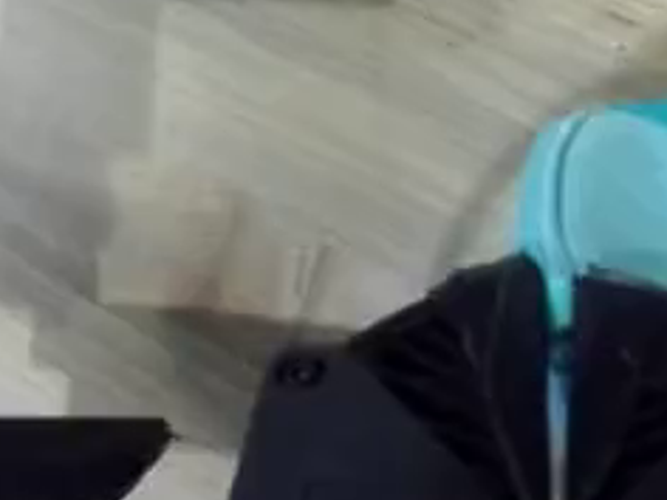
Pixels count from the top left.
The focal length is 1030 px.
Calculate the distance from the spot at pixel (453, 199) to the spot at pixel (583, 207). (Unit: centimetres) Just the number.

8.6

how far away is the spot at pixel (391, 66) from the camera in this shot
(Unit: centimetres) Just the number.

31.0

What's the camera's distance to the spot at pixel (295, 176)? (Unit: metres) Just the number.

0.324

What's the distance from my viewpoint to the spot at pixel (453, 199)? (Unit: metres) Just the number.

0.307

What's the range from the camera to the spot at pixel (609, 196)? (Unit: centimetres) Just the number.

22.4

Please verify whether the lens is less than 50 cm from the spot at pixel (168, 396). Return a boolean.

true

